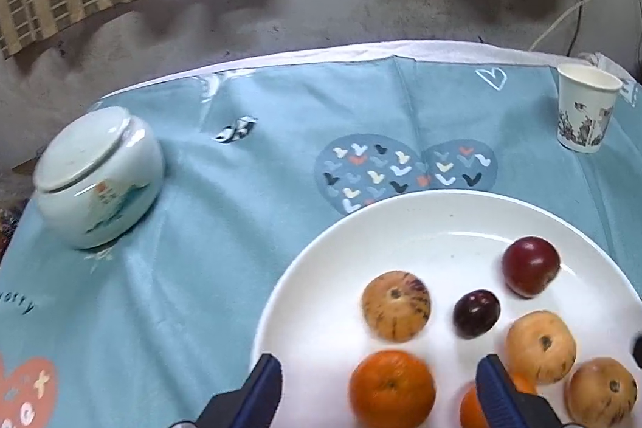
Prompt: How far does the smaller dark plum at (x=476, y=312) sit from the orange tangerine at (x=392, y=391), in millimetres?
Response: 73 millimetres

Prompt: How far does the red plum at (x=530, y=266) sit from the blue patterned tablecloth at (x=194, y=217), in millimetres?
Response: 265 millimetres

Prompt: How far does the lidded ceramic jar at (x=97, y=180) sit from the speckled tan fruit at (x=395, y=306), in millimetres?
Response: 251 millimetres

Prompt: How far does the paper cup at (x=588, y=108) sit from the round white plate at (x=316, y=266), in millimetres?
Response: 305 millimetres

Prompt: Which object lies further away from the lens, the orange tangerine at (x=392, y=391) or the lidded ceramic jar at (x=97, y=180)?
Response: The lidded ceramic jar

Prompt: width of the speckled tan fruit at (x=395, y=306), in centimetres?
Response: 4.0 centimetres

